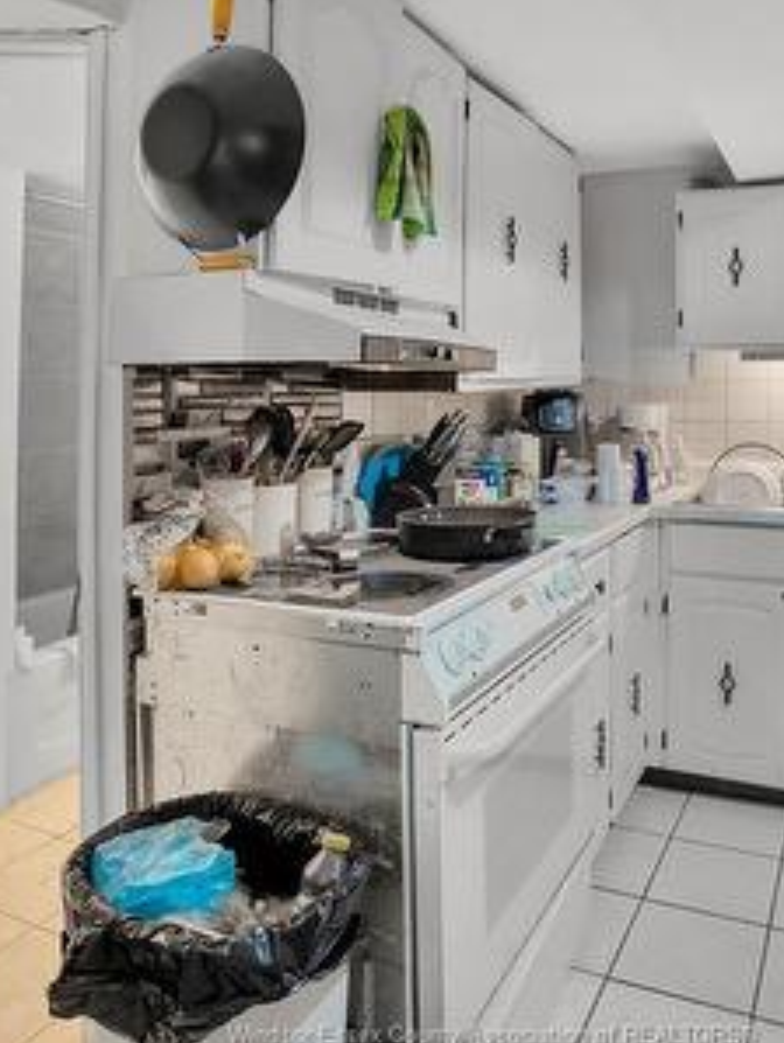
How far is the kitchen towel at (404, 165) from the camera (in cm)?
193.5
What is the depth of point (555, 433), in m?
3.334
